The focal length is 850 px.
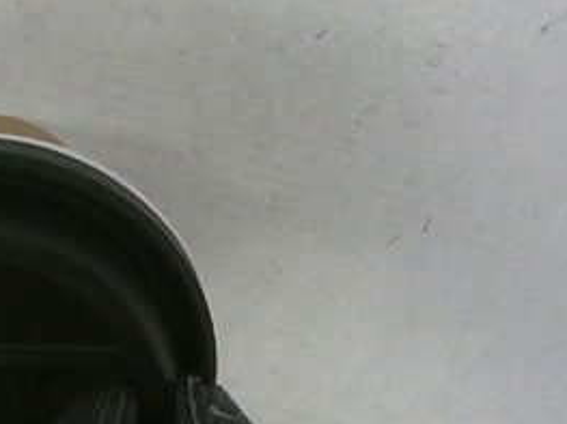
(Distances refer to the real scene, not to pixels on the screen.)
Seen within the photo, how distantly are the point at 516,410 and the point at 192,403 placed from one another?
0.22 meters

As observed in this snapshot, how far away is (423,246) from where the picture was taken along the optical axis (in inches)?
11.12

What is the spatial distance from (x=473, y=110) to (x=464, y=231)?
0.129ft

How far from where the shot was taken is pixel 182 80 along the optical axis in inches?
9.53

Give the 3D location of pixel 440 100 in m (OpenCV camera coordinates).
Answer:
(0.047, -0.034, 0.269)

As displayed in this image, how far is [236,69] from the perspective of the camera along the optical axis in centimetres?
24.6

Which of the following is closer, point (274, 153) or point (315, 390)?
point (274, 153)

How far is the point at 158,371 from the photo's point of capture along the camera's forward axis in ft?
0.46

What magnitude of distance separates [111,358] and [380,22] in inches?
5.96

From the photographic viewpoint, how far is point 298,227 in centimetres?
26.7

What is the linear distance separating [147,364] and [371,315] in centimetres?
15.4

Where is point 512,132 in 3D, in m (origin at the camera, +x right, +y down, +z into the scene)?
(0.070, -0.025, 0.280)

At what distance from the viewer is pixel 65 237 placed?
5.31 inches

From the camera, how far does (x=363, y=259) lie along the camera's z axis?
0.28 meters

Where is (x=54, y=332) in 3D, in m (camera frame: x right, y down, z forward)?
(-0.038, 0.020, 0.137)

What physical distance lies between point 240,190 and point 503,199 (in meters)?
0.09

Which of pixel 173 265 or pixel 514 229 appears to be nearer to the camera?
pixel 173 265

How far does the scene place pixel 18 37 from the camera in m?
0.22

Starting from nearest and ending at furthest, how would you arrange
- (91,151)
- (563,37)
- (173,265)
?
(173,265), (91,151), (563,37)

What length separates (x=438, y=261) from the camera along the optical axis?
0.938 feet

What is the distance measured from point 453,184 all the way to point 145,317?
161mm

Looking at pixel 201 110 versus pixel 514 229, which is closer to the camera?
pixel 201 110

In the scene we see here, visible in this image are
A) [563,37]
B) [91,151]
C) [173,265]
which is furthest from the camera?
[563,37]
